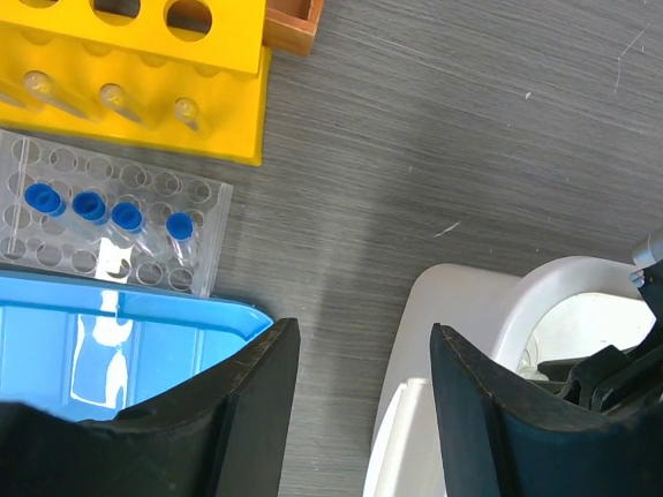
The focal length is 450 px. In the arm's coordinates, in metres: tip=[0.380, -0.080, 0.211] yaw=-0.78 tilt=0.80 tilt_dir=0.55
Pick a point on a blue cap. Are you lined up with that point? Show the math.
Blue cap: pixel (42, 196)
Where the gripper would land if lowered vertically: (301, 271)
Offset right in the picture ~ -0.137 m
Offset up in the picture ~ 0.047 m
Picture right, in the arm's axes = (cos(yaw), sin(yaw)) = (cos(-0.78), sin(-0.78)) = (0.711, -0.703)
Picture up, in the arm's axes = (-sin(yaw), cos(yaw)) = (0.703, 0.711)
Move = offset right * picture right + offset up * picture up = -0.137 * (0.711, -0.703) + 0.047 * (0.703, 0.711) = (-0.064, 0.130) m
Goal = tip + move = (0.380, -0.080) + (-0.064, 0.130) = (0.316, 0.050) m
Distance to move = sqrt((-0.064)**2 + 0.130**2) = 0.145 m
Lined up (within 0.02 m)? 0.145 >= 0.02, so no
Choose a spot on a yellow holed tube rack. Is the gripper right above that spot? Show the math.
Yellow holed tube rack: pixel (140, 81)
Where the gripper would land if lowered vertically: (301, 271)
Offset right in the picture ~ -0.103 m
Offset up in the picture ~ 0.123 m
Picture right, in the arm's axes = (cos(yaw), sin(yaw)) = (cos(-0.78), sin(-0.78)) = (0.711, -0.703)
Picture up, in the arm's axes = (-sin(yaw), cos(yaw)) = (0.703, 0.711)
Move = offset right * picture right + offset up * picture up = -0.103 * (0.711, -0.703) + 0.123 * (0.703, 0.711) = (0.013, 0.160) m
Goal = tip + move = (0.380, -0.080) + (0.013, 0.160) = (0.393, 0.080) m
Distance to move = sqrt(0.013**2 + 0.160**2) = 0.161 m
Lined up (within 0.02 m)? 0.161 >= 0.02, so no
